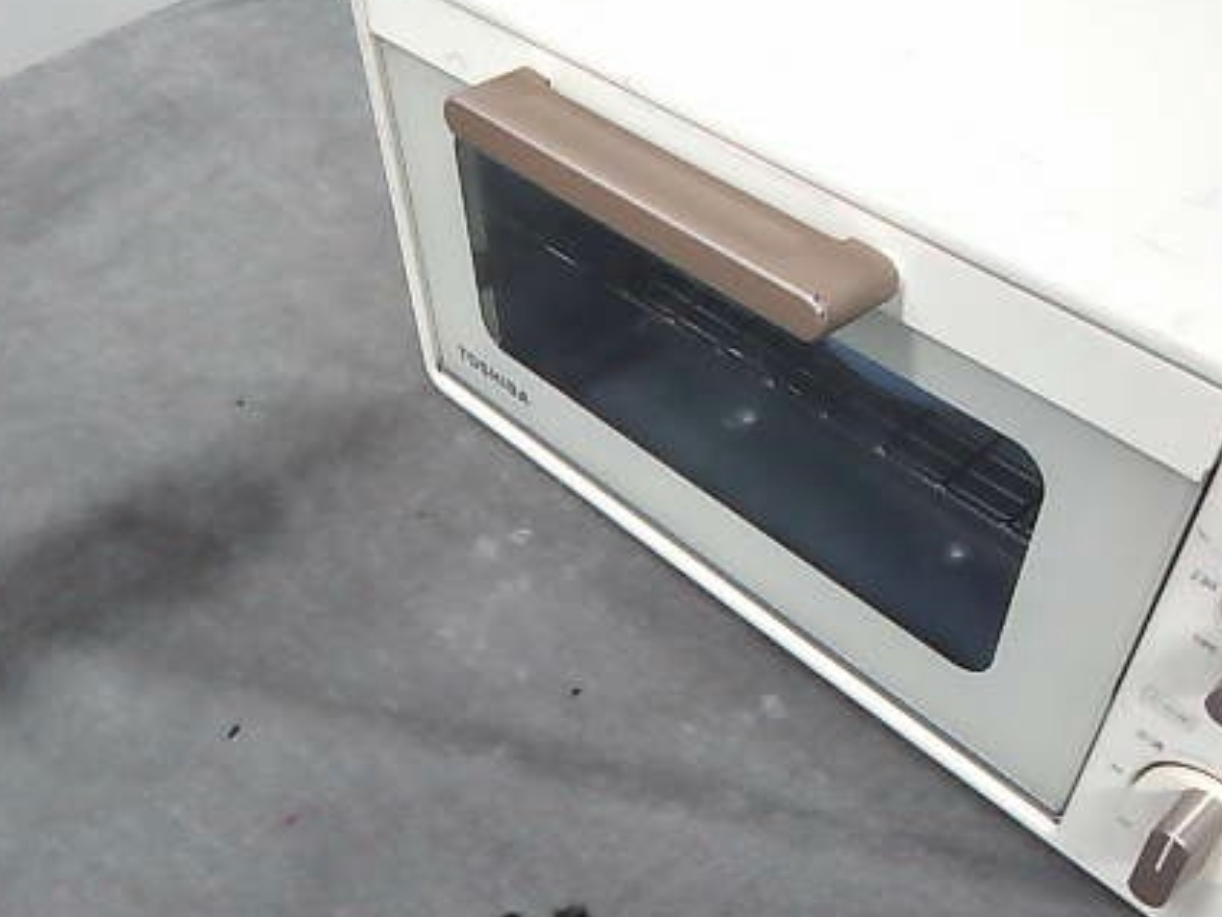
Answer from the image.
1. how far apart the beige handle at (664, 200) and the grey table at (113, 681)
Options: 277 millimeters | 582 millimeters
277 millimeters
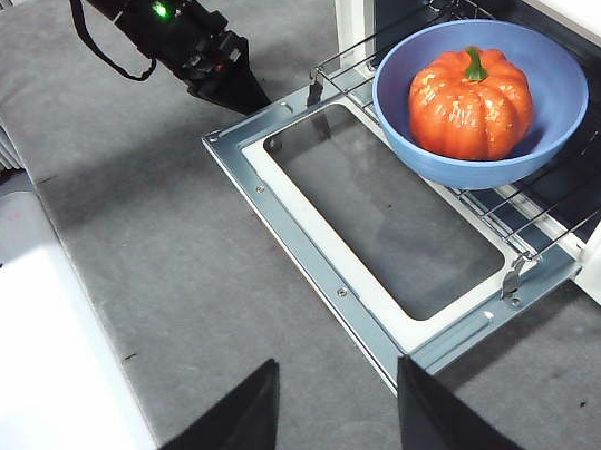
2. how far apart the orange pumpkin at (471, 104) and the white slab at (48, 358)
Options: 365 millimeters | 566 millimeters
365 millimeters
